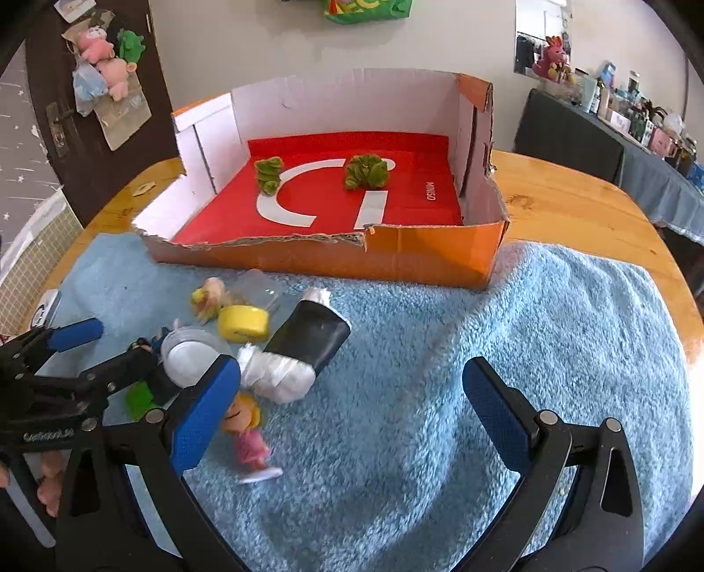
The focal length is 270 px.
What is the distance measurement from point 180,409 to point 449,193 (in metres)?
0.246

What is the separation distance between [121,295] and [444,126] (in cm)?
37.3

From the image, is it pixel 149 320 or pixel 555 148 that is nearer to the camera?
pixel 149 320

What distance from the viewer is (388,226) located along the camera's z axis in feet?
0.391

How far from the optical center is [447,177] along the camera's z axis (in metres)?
0.249

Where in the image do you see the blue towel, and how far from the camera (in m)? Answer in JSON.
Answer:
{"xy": [506, 330], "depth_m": 0.137}

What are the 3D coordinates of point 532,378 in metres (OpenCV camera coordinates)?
(0.098, 0.052, 0.115)

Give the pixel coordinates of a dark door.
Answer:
(59, 70)

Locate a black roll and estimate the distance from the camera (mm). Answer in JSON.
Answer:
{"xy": [315, 337], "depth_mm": 131}

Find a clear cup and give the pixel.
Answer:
(189,357)

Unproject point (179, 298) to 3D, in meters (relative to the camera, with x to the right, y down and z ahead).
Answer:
(-0.128, 0.013, 0.175)

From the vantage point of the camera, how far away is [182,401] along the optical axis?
0.070 meters

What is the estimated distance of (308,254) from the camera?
14.9 centimetres

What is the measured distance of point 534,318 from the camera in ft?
0.458

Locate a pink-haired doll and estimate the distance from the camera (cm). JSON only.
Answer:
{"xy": [209, 297], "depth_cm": 14.8}

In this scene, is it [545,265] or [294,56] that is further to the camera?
[294,56]

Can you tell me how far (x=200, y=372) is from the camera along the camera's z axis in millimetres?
124

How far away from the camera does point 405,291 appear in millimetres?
159

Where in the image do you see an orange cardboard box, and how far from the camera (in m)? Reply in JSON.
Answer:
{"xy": [423, 258], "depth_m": 0.138}

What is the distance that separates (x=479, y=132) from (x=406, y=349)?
0.167m

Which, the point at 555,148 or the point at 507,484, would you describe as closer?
the point at 507,484

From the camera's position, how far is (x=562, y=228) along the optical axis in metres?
0.201

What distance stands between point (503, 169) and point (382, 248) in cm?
25.8
